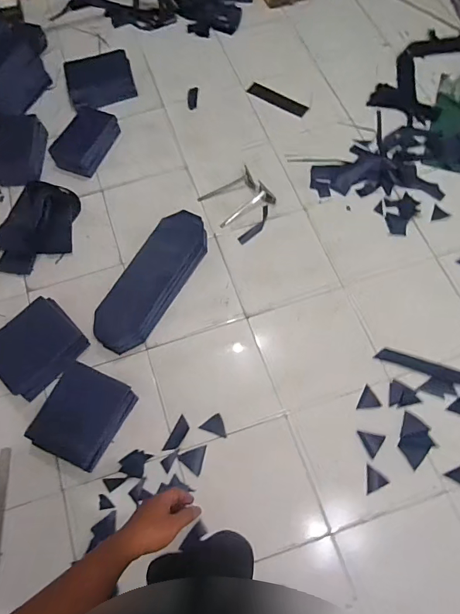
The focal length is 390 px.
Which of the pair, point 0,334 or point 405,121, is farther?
point 405,121

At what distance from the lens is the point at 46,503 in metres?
1.227

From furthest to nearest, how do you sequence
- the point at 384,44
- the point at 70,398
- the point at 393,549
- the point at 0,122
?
the point at 384,44 > the point at 0,122 > the point at 70,398 > the point at 393,549

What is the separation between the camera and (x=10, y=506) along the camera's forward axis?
1216 millimetres

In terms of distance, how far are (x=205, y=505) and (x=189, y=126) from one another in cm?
162.7

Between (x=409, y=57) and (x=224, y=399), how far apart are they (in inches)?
72.75

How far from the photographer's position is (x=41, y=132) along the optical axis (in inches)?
73.32

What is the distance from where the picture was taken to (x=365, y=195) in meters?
1.734

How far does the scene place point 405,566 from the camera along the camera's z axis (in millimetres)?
1142

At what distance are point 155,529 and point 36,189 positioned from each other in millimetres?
1625

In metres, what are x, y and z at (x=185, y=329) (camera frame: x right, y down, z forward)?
(-0.169, 0.094, 1.493)

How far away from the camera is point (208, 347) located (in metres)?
1.457

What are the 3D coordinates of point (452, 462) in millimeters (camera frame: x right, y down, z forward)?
(739, 520, 1259)

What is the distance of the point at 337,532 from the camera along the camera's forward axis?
1.188m

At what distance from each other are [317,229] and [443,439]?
0.926 metres

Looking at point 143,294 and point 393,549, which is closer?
point 393,549

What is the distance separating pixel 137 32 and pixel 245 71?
0.604m

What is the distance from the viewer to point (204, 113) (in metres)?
1.950

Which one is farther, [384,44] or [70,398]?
[384,44]

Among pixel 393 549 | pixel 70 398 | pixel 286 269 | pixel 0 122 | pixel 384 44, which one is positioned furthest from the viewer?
pixel 384 44

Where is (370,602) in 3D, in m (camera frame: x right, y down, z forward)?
(0.428, 0.900, 1.096)

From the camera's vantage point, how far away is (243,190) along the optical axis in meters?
1.751

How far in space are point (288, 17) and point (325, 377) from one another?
6.061 feet
